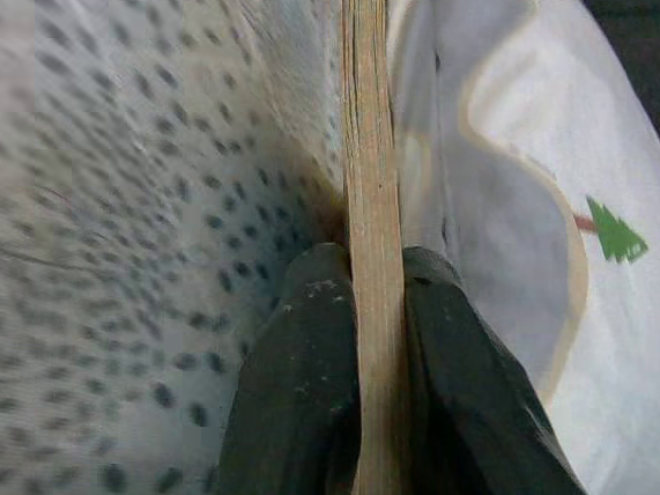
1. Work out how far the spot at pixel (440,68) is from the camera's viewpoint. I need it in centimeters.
Roughly 34.8 cm.
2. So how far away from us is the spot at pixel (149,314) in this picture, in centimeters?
Close to 12.0 cm.
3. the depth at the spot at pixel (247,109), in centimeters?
Maybe 17.7 cm.
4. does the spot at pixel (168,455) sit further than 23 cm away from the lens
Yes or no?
No.
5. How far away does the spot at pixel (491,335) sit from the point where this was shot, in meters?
The camera is 0.070 m from the spot at pixel (491,335).
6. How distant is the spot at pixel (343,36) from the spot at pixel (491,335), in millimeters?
About 67 mm.
